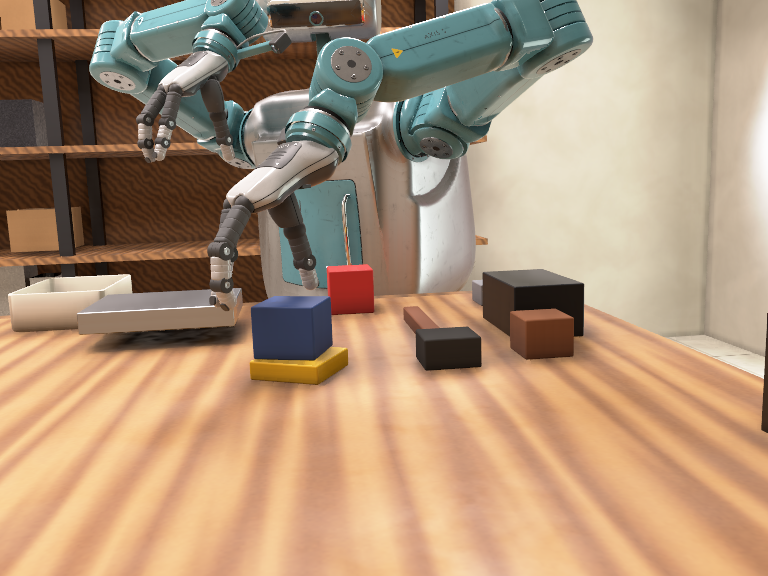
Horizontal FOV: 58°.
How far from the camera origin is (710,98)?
4165mm

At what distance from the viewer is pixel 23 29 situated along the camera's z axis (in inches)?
118.40

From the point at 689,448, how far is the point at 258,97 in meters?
3.63

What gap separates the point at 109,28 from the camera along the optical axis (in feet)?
3.67

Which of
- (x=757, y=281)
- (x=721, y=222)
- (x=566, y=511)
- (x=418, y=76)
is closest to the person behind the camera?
(x=566, y=511)

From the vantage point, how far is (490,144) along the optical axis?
4034mm

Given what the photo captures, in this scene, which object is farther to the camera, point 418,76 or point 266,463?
point 418,76

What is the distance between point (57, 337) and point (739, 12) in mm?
4196

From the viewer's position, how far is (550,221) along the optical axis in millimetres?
4151

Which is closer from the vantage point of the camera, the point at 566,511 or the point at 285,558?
the point at 285,558

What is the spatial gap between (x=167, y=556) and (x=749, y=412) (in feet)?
1.37

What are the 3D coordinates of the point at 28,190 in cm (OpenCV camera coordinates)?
(-190.2, -52.2, 369.8)

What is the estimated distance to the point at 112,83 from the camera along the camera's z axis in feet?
3.78

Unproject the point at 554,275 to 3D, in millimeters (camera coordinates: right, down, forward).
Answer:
(203, -15, 821)

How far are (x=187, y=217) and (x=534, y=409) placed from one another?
139.31 inches

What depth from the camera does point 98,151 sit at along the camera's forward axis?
10.242 feet

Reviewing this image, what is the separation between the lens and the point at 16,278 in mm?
3415

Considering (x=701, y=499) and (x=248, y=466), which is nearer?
(x=701, y=499)

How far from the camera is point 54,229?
3356 millimetres

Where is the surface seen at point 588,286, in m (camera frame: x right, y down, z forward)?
(1.256, -0.009, 4.244)

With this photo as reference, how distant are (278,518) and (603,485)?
0.19 meters

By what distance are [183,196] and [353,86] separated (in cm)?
333.4

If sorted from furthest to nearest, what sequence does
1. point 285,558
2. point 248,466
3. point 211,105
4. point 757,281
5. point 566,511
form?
point 757,281, point 211,105, point 248,466, point 566,511, point 285,558
